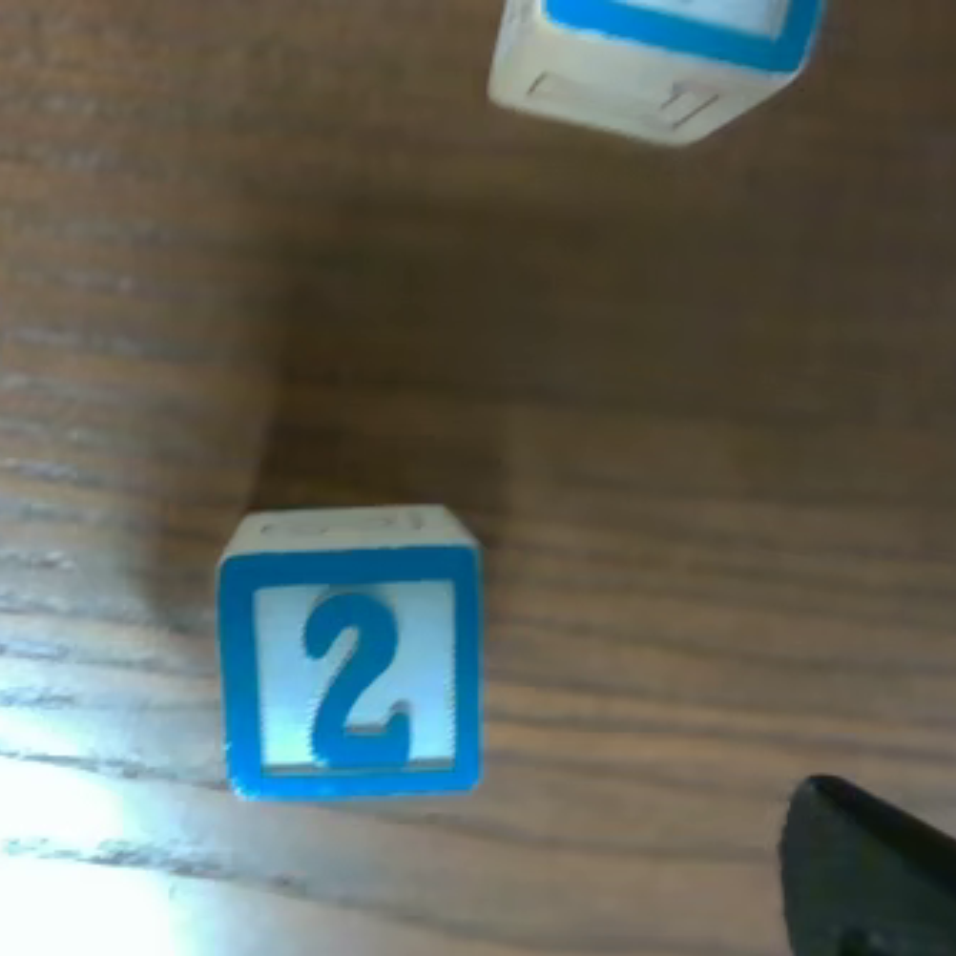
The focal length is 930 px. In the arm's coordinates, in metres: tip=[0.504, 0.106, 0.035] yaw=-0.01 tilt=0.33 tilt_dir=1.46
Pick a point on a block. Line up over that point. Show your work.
Block: pixel (347, 582)
Spot straight below the gripper: (338, 802)
Gap right in the image ≈ 0.001 m
Gap up in the image ≈ 0.026 m
Image right, in the arm's axes = (cos(yaw), sin(yaw)) = (cos(-0.01), sin(-0.01)) = (1.000, -0.010)
Image up, in the arm's axes = (-sin(yaw), cos(yaw)) = (0.010, 1.000)
Move = gap right · image right + gap up · image up = 0.001 · (1.000, -0.010) + 0.026 · (0.010, 1.000) = (0.001, 0.026) m
New position = tip + move = (0.504, 0.106) + (0.001, 0.026) = (0.505, 0.132) m
Length of the move = √(0.001² + 0.026²) = 0.026 m
Lined up to begin with (within 0.02 m)? 0.026 ≥ 0.02, so no
